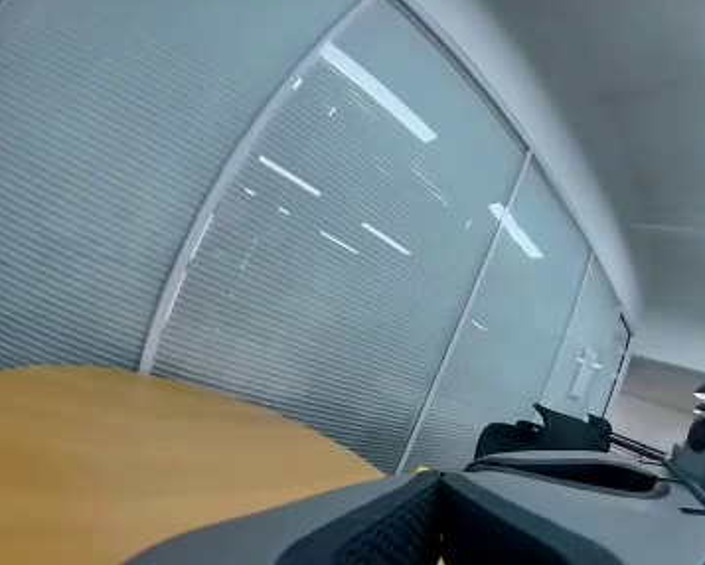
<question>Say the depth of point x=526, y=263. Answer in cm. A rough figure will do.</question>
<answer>Looks like 149 cm.</answer>
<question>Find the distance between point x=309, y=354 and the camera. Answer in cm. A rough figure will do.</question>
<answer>Looks like 106 cm.</answer>
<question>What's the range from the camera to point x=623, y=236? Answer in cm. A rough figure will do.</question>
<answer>203 cm, roughly.</answer>
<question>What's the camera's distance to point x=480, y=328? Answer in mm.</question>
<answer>The camera is 1379 mm from point x=480, y=328.</answer>
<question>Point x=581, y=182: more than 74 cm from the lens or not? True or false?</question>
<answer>True</answer>
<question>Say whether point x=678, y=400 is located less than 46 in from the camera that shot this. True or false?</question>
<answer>False</answer>
